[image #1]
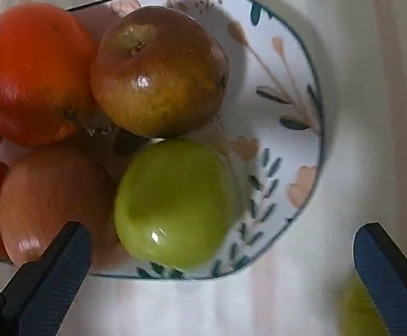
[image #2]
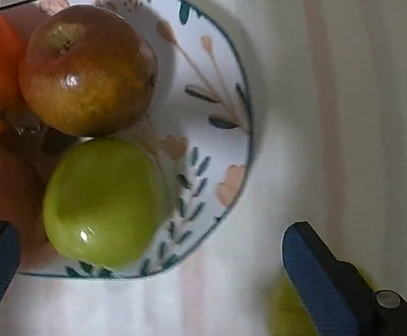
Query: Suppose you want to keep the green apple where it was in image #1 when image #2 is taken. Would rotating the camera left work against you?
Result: no
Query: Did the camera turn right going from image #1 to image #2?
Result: yes
